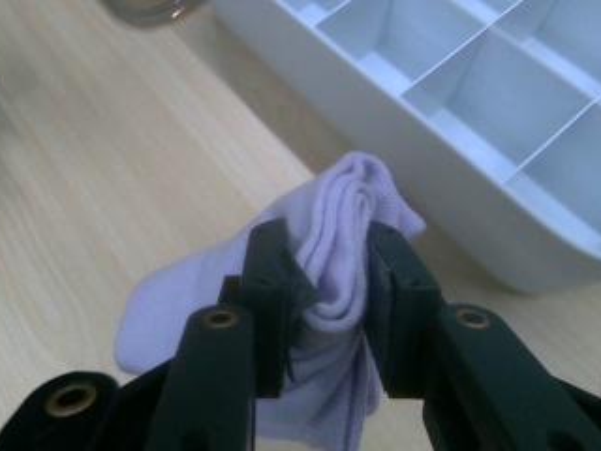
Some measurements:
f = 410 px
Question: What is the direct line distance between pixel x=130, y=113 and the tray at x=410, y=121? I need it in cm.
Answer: 19.1

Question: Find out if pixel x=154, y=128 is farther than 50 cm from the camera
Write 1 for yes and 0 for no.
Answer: 0

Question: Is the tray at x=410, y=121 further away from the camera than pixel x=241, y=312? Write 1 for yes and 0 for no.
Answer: 1

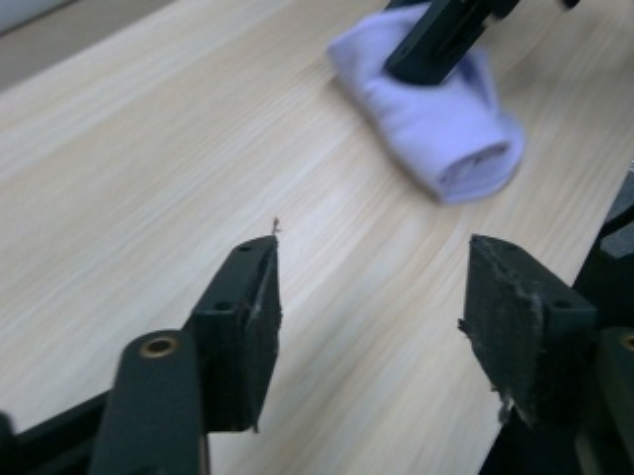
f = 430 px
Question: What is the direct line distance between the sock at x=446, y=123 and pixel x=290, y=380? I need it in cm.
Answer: 11.5

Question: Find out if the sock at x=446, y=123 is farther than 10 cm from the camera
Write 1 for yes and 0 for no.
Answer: 1

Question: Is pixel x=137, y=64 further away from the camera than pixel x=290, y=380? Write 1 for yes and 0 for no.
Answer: 1

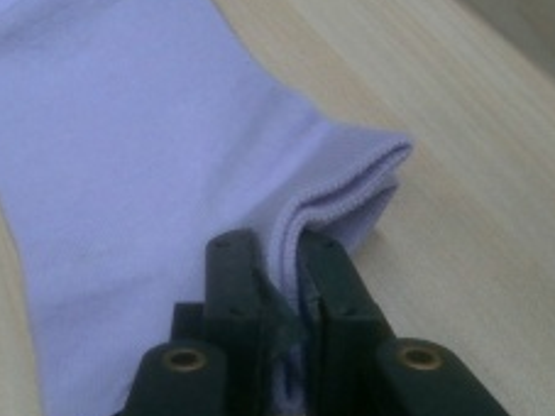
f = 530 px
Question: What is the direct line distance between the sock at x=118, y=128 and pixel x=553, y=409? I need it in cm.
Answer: 12.5

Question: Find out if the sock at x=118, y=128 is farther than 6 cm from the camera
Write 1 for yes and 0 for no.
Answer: 1

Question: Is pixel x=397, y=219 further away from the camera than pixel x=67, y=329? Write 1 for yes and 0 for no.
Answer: 1

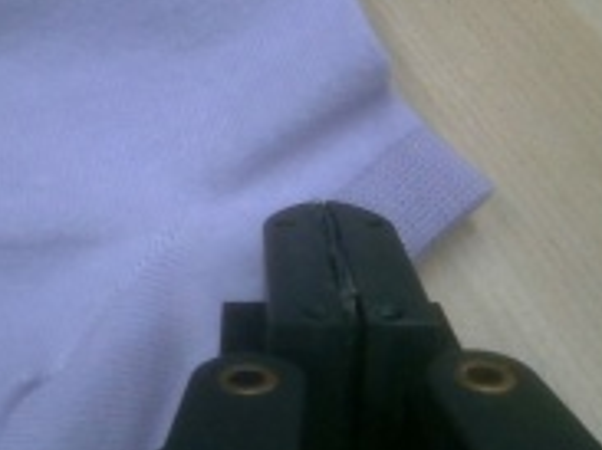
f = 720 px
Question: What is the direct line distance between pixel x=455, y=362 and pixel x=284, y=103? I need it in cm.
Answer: 6.3

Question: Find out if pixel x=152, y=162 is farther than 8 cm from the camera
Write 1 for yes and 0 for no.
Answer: 1

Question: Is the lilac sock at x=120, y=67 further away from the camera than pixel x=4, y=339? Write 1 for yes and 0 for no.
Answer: 1

